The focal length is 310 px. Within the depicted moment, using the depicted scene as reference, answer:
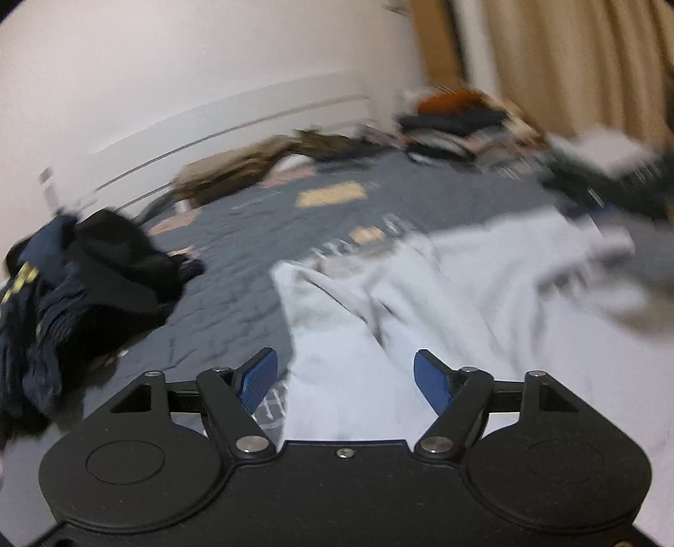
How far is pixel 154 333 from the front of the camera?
17.71 inches

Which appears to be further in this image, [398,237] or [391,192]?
[391,192]

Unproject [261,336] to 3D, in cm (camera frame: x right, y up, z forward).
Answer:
(-10.8, -7.6, 38.9)

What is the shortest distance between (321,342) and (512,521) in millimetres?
296

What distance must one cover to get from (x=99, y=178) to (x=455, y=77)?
2289mm

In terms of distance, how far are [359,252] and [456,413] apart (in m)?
0.437

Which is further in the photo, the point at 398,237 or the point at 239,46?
the point at 239,46

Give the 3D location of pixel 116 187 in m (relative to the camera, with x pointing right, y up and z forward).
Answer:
(-1.282, 0.506, 1.360)

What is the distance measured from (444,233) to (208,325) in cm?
39.8

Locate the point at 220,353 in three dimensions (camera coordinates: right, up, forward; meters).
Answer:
(-0.161, -0.097, 0.372)

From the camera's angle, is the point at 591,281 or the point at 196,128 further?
the point at 196,128

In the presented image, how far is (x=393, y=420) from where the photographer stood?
9.03 inches

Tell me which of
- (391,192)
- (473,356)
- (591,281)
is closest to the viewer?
(473,356)

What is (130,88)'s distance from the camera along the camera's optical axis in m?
1.211

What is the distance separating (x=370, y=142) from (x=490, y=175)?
1123 mm

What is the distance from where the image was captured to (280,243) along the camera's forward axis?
2.146 feet

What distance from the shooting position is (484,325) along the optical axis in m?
0.278

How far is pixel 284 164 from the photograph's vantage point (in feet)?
4.826

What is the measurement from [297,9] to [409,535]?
7.350ft

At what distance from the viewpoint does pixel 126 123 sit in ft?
4.203

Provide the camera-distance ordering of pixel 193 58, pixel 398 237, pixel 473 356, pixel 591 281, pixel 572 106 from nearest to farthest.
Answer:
1. pixel 473 356
2. pixel 591 281
3. pixel 398 237
4. pixel 572 106
5. pixel 193 58

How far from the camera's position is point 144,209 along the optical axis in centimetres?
138.1

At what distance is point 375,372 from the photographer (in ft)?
0.920
